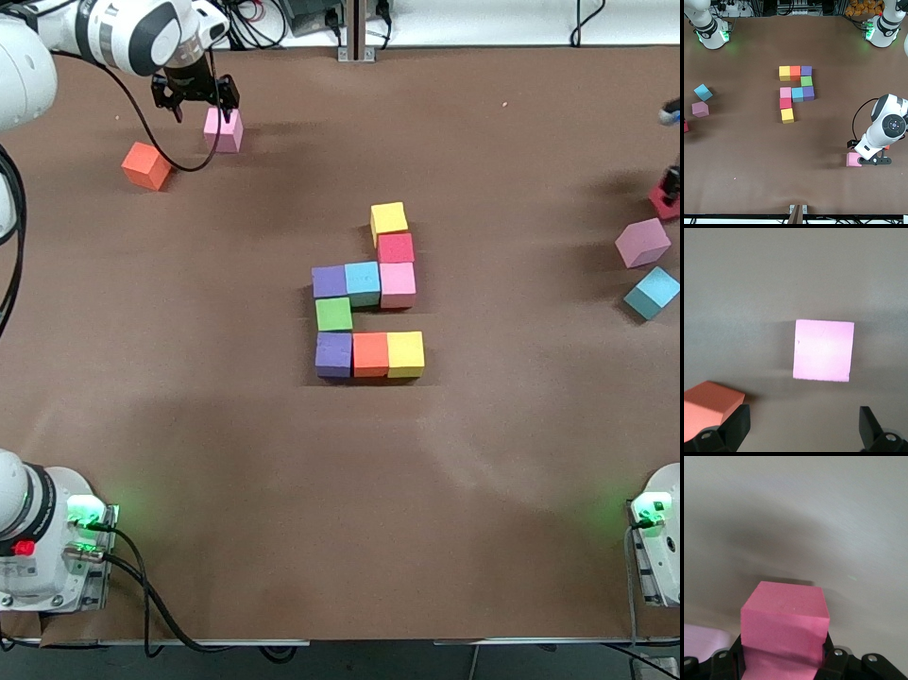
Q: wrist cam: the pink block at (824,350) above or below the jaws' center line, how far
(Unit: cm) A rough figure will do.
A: 5 up
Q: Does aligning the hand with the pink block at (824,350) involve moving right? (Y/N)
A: Y
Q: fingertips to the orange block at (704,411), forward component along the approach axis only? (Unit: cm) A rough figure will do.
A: 4
